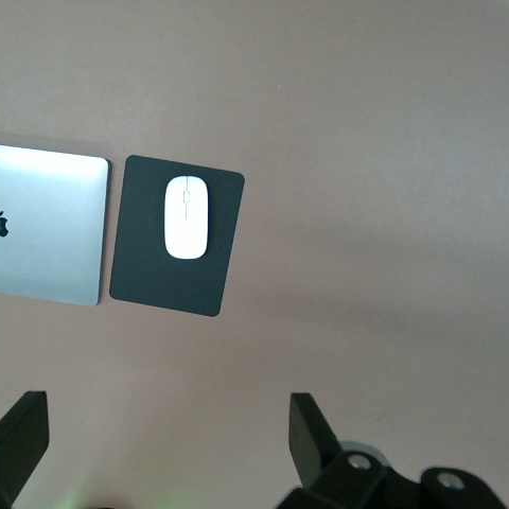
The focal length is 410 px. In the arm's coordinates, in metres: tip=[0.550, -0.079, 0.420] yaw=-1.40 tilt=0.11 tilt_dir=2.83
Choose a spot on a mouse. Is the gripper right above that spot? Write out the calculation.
Mouse: at (187, 204)
Going straight down, the gripper lands at: (201, 250)
Gap right in the picture ≈ -0.018 m
Gap up in the picture ≈ 0.064 m
Picture right, in the arm's axes = (cos(yaw), sin(yaw)) = (cos(-1.40), sin(-1.40)) = (0.170, -0.985)
Picture up, in the arm's axes = (-sin(yaw), cos(yaw)) = (0.985, 0.170)
Move = gap right * picture right + gap up * picture up = -0.018 * (0.170, -0.985) + 0.064 * (0.985, 0.170) = (0.060, 0.029) m
Target = tip + move = (0.550, -0.079) + (0.060, 0.029) = (0.610, -0.050) m
Length of the move = sqrt(0.060^2 + 0.029^2) = 0.067 m
Lined up (within 0.02 m)? 0.067 >= 0.02, so no
